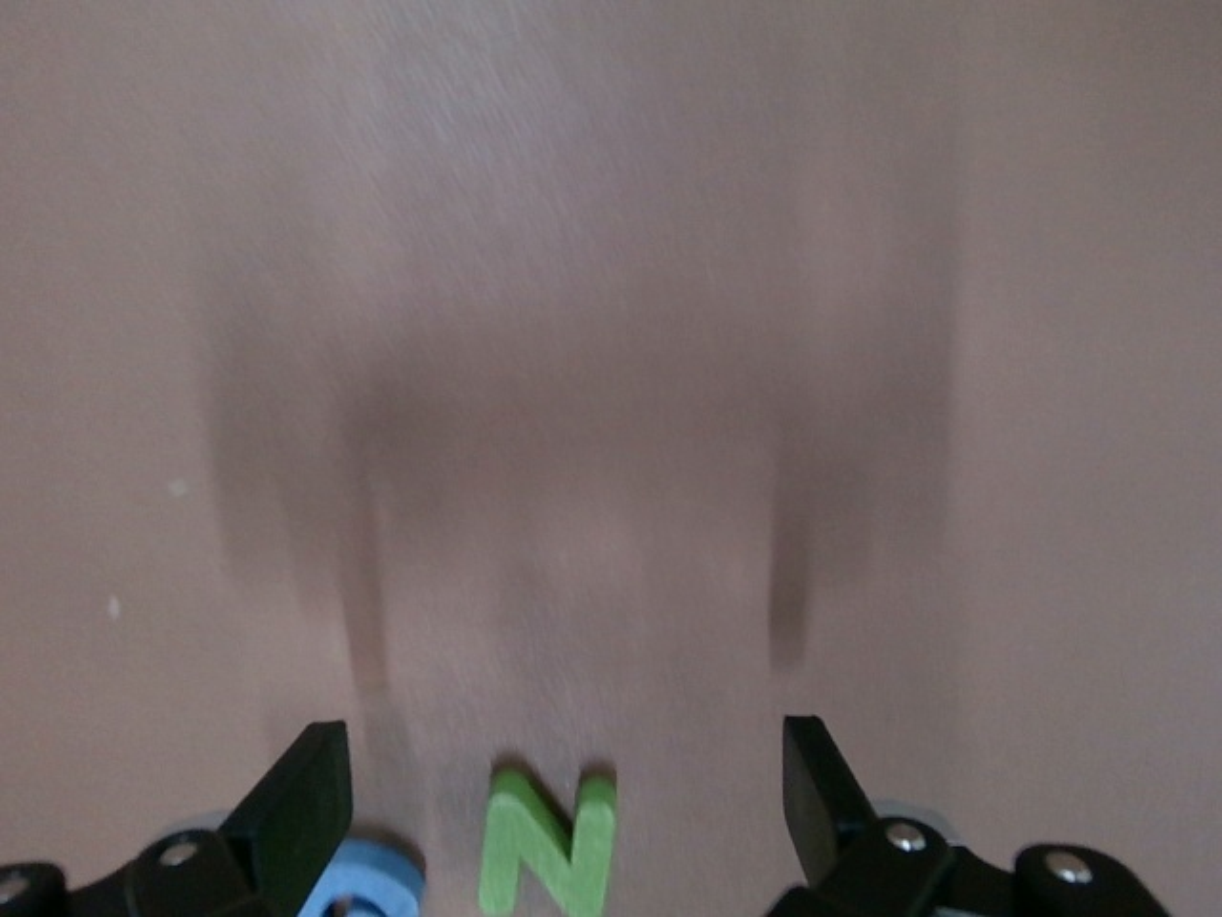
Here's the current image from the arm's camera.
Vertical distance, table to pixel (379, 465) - 0 centimeters
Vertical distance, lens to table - 15 centimeters
